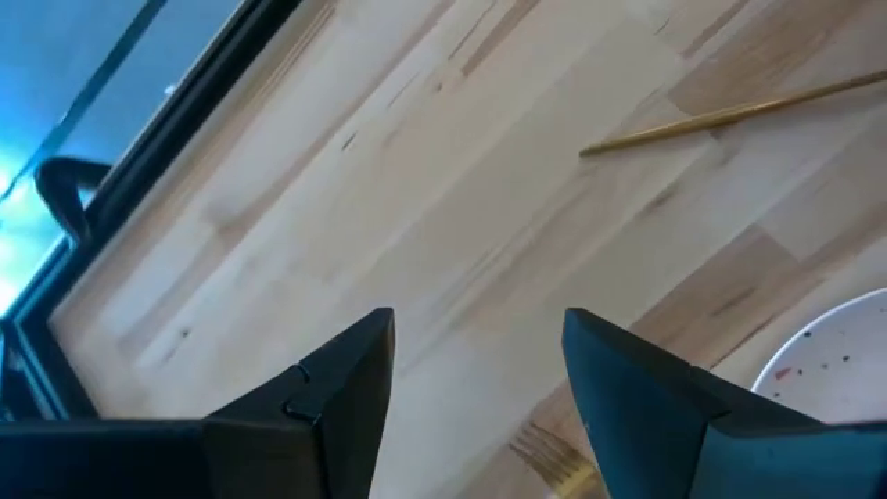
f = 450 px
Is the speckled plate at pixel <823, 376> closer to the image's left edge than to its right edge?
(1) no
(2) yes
1
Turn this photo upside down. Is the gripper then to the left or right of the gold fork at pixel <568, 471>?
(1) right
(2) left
1
